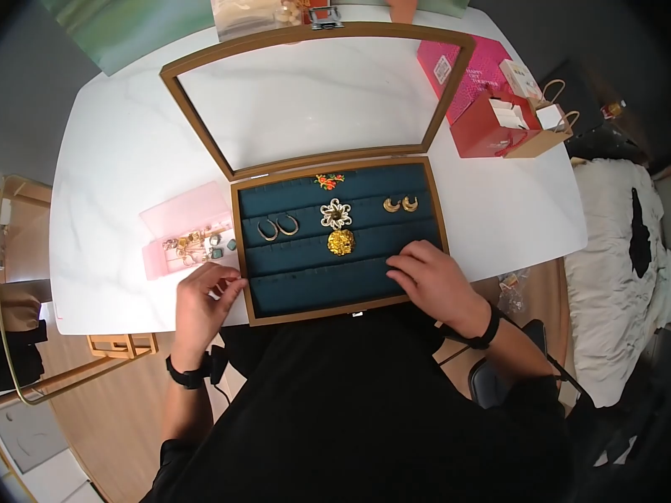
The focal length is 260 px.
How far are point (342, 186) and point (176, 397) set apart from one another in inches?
17.22

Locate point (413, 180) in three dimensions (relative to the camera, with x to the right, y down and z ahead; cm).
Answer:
(13.9, -12.6, 43.0)

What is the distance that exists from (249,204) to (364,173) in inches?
8.08

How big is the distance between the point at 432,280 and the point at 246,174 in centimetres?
33.2

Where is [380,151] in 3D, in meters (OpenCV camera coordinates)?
(0.079, -0.174, 0.421)

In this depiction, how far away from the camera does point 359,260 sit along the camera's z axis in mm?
416

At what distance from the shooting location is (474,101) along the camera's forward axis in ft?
1.15

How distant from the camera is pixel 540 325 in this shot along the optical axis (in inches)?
28.32

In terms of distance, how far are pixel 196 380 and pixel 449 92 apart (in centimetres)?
55.4

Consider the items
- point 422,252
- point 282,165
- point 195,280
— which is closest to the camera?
point 195,280

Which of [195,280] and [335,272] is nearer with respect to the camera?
[195,280]

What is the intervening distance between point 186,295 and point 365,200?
317 mm

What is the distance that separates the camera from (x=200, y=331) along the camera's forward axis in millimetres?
297

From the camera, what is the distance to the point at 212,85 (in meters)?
0.43

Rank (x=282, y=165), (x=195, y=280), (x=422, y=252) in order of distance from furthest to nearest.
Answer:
(x=282, y=165), (x=422, y=252), (x=195, y=280)

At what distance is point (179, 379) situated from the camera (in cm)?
28.8

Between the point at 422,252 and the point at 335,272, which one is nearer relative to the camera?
the point at 422,252

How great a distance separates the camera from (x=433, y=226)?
0.42 m

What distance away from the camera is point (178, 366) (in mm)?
291

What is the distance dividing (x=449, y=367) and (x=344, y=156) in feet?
3.32

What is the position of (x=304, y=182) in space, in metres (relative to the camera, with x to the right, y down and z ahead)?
(-0.051, -0.118, 0.425)

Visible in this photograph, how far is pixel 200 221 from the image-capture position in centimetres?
42.9
